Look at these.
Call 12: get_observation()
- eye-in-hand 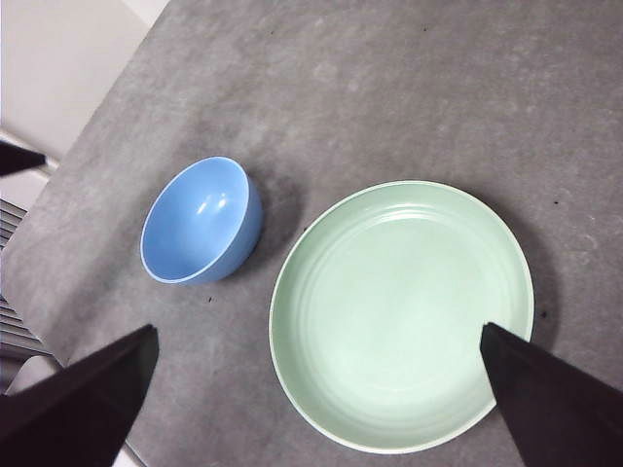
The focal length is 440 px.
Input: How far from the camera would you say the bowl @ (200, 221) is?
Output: 19.2 in
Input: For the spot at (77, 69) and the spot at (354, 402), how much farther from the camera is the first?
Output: 40.8 in
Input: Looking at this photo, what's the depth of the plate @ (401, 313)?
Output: 13.0 in
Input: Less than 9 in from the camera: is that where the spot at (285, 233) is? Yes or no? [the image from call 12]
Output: no
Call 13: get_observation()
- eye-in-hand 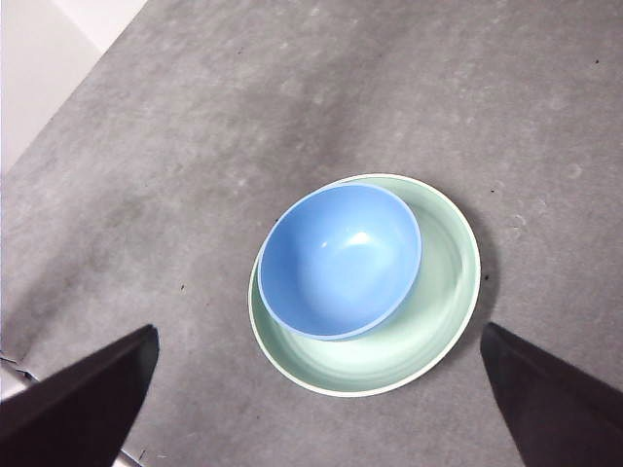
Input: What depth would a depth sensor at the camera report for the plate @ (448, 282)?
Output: 14.1 in
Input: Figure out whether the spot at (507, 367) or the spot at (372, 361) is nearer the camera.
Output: the spot at (507, 367)
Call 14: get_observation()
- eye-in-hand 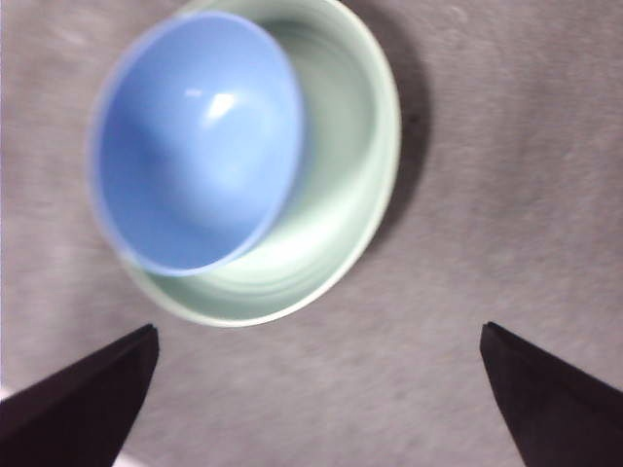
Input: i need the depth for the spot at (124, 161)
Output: 10.6 in
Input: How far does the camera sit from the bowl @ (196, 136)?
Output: 11.5 in
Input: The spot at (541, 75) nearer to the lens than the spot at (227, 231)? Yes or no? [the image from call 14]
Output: yes
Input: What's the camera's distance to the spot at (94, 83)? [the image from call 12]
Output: 55.3 in
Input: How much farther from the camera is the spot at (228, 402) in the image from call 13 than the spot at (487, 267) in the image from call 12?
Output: 2.7 in
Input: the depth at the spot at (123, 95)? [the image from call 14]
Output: 10.4 in
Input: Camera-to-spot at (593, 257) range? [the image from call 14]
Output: 8.1 in
